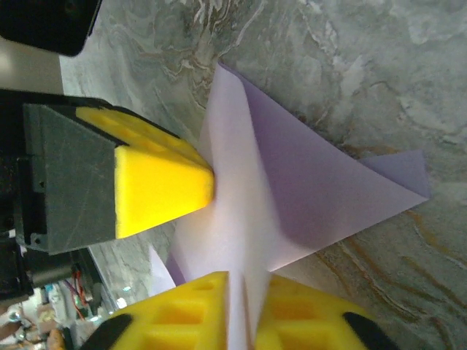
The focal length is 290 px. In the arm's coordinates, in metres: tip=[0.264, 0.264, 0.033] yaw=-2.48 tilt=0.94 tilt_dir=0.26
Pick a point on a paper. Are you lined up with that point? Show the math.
Paper: at (321, 182)
Spot straight below the gripper: (270, 269)
Offset right in the picture ≈ 0.020 m
Offset up in the picture ≈ 0.034 m
Picture right, in the arm's axes = (cos(yaw), sin(yaw)) = (cos(-2.48), sin(-2.48)) = (-0.789, -0.614)
Picture up, in the arm's axes = (-sin(yaw), cos(yaw)) = (0.614, -0.789)
Move = offset right × picture right + offset up × picture up = 0.020 × (-0.789, -0.614) + 0.034 × (0.614, -0.789) = (0.005, -0.039) m
Target = tip + move = (0.264, 0.264) + (0.005, -0.039) = (0.269, 0.225) m
Distance to move = √(0.005² + (-0.039)²) = 0.039 m
Lined up (within 0.02 m)? 0.039 ≥ 0.02, so no
